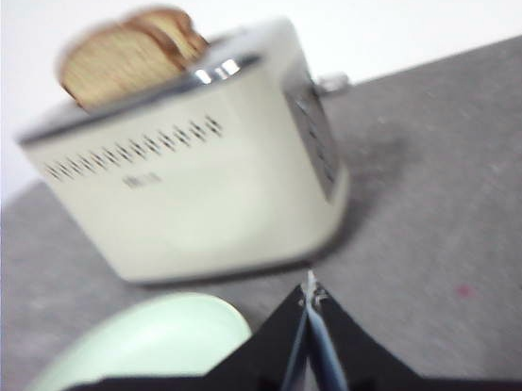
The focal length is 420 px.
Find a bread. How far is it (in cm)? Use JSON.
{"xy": [113, 63], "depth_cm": 32.5}
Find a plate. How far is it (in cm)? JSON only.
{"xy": [132, 355], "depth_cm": 35.4}
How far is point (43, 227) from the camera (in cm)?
70.6
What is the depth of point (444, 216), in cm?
36.8
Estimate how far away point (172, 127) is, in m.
0.306
